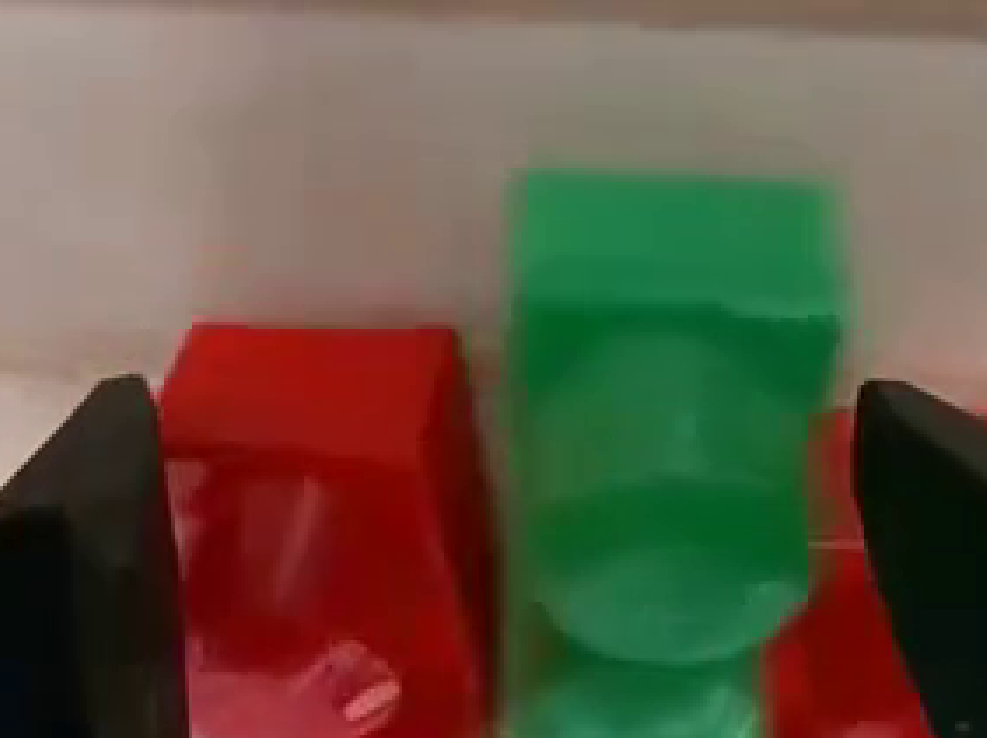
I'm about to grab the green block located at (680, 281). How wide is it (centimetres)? 2.7 centimetres
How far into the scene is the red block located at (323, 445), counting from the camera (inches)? 4.0 inches
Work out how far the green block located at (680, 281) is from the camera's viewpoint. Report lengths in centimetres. 9.7 centimetres
